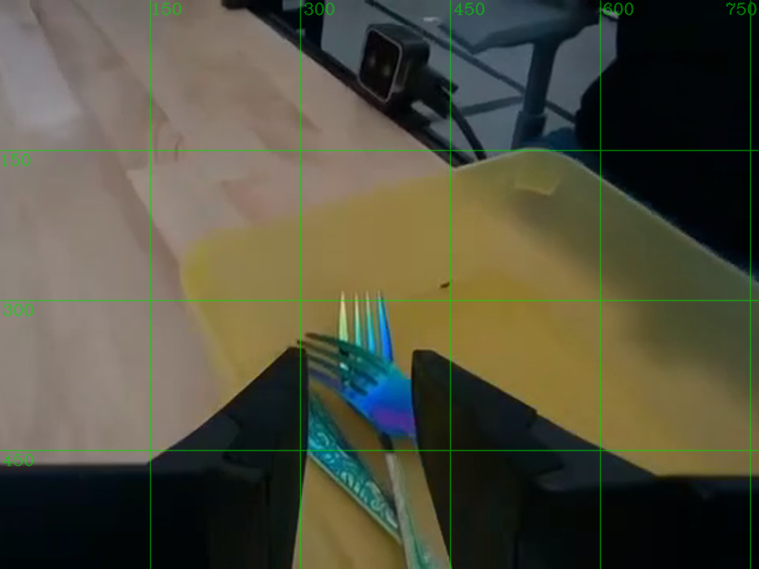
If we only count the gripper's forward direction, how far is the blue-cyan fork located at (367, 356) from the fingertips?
Roughly 0.099 metres.
